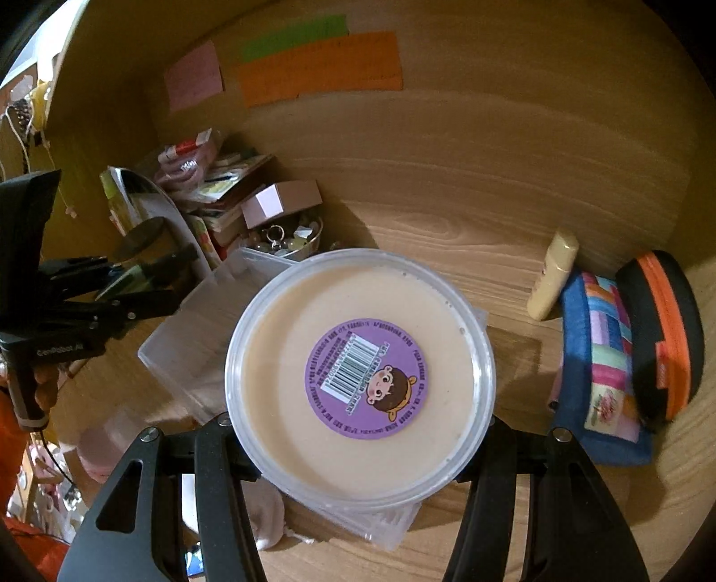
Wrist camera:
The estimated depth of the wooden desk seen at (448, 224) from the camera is 0.29 m.
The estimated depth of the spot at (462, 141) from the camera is 0.22 m.
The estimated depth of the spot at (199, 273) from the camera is 0.36 m.
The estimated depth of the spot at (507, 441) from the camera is 0.06 m.
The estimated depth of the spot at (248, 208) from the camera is 0.30 m.
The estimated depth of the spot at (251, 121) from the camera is 0.29 m.
